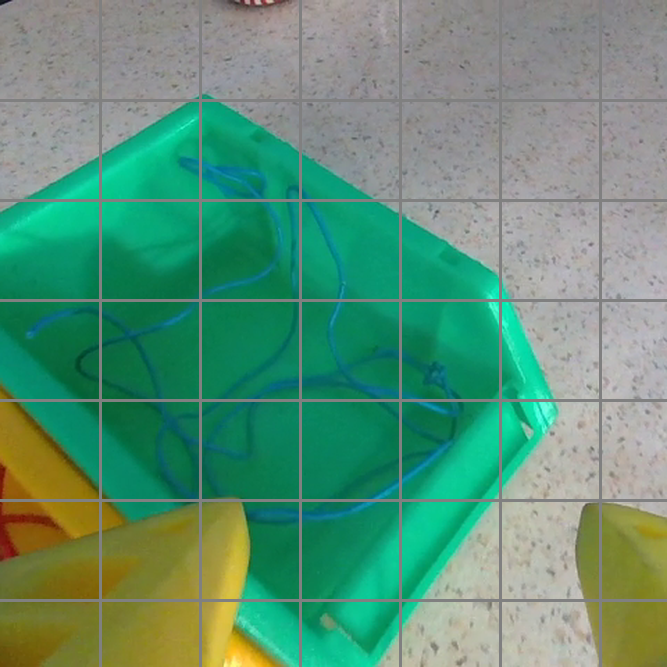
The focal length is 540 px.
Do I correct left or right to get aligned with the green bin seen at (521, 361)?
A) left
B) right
B) right
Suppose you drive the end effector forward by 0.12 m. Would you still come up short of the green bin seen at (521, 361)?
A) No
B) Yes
A) No
